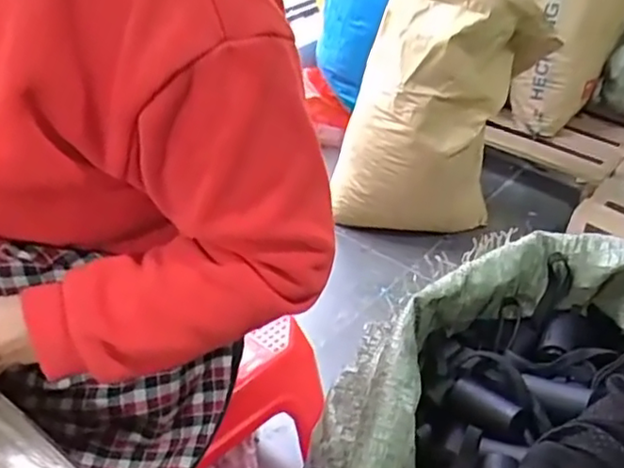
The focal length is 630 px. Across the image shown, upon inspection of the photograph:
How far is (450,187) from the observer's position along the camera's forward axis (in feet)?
5.167

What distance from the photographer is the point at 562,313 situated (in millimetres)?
599

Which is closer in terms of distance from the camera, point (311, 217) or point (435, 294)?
point (311, 217)

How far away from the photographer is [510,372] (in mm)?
496

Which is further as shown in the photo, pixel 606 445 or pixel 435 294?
pixel 435 294

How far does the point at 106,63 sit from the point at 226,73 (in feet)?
0.208

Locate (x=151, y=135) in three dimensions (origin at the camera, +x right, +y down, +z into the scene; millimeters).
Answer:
(-90, -55, 376)

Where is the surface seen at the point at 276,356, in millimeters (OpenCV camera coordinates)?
(-42, 149, 763)

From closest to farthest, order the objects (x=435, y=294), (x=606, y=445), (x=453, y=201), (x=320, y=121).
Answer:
(x=606, y=445), (x=435, y=294), (x=453, y=201), (x=320, y=121)

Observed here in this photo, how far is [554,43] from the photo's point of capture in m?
1.421

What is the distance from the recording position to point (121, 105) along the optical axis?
0.377 metres

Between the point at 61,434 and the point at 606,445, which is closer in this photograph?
the point at 606,445

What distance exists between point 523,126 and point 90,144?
166.2cm

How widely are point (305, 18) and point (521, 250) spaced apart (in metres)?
1.881

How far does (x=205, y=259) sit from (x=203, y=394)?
17.6 centimetres

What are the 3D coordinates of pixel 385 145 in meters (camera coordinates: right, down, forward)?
(0.174, -0.205, 1.493)

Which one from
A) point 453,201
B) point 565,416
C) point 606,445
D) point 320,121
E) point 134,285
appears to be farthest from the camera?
point 320,121

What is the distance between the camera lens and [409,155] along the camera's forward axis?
1.489m

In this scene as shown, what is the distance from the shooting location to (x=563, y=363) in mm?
496

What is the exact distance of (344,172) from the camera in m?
1.599

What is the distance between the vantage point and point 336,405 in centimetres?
58.5

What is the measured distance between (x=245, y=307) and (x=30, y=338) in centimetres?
13.7

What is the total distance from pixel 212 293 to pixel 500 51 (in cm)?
110.6
